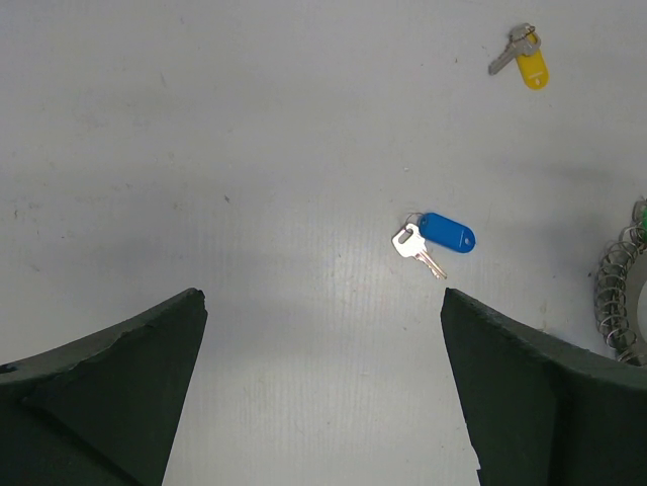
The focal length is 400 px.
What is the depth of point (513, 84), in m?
0.32
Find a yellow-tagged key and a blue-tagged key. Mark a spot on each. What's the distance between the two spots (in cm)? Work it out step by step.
Yellow-tagged key: at (531, 65), depth ~ 32.2 cm
Blue-tagged key: at (439, 228), depth ~ 30.1 cm
Gap across the image ~ 15.8 cm
Depth gap = 32.2 - 30.1 = 2.1 cm
Straight-line distance = sqrt(gap across the image**2 + depth gap**2) = sqrt(15.8**2 + 2.1**2) = 15.9 cm
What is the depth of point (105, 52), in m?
0.26
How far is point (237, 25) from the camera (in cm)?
27.7
